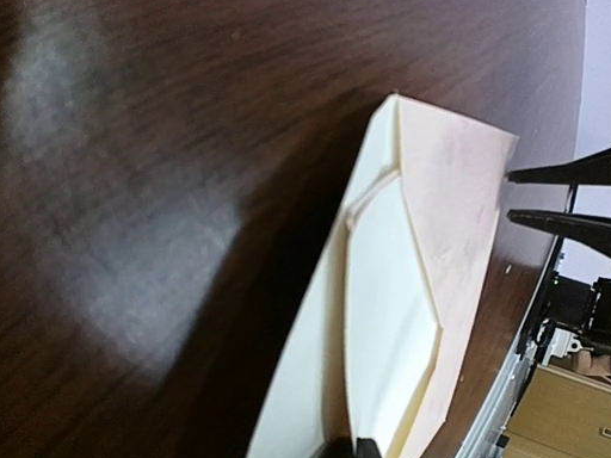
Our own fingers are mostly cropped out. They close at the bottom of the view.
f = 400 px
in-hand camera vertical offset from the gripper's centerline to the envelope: Up 1.7cm.
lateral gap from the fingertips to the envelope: Right 0.4cm.
